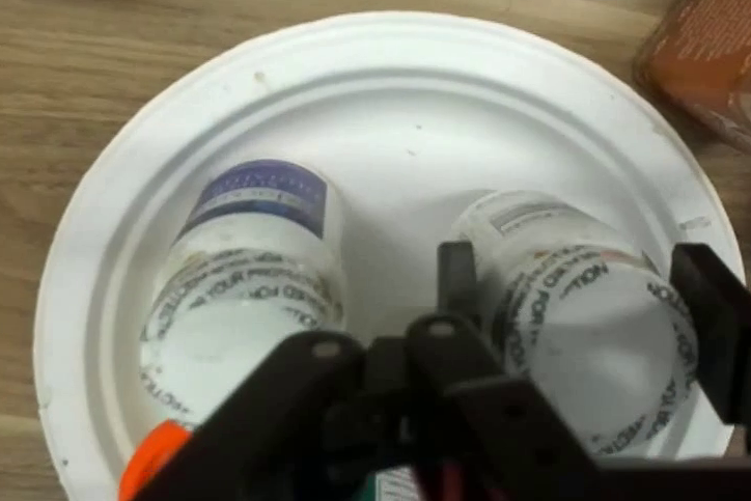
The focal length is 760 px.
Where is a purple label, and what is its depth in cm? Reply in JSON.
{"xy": [271, 188], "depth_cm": 20.1}
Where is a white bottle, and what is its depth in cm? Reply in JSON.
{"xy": [588, 323], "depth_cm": 14.6}
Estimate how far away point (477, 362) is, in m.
0.115
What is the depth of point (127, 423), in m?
0.241
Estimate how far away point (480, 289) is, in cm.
17.0
